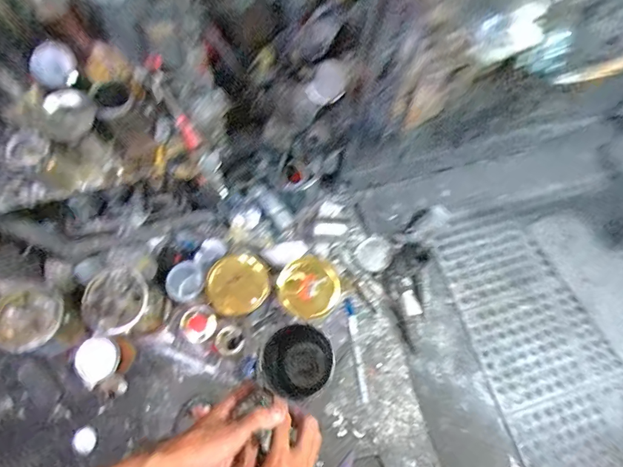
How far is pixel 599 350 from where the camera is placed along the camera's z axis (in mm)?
1191

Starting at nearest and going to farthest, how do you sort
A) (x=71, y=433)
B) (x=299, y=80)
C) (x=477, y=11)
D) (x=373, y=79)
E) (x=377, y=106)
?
(x=477, y=11) < (x=373, y=79) < (x=377, y=106) < (x=299, y=80) < (x=71, y=433)

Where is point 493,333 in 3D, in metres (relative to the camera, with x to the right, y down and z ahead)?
(0.561, 0.308, 1.196)

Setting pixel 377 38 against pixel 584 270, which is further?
pixel 584 270

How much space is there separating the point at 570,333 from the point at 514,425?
33.9 centimetres

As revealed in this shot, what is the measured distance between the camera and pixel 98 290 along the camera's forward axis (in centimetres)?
104.0

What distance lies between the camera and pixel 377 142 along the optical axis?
98.8 centimetres

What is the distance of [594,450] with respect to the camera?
1113 mm

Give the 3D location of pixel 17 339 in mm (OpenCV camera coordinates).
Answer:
(-739, 266, 957)

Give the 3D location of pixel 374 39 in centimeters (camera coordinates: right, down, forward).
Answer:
(10.4, -31.9, 64.3)

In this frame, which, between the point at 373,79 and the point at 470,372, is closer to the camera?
the point at 373,79

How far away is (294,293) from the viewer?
101.0 cm

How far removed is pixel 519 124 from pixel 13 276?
1.556 metres

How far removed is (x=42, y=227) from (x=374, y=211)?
95.8 cm

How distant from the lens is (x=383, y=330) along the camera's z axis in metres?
1.182

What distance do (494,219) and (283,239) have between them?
0.713 m

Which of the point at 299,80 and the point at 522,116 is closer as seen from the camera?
the point at 299,80

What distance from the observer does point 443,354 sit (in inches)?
45.95

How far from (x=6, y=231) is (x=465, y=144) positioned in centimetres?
125.8

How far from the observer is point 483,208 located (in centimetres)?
131.9

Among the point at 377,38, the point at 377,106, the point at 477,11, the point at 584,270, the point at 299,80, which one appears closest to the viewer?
the point at 477,11

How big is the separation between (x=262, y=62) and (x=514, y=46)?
0.714m

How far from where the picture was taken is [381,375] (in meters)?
1.149
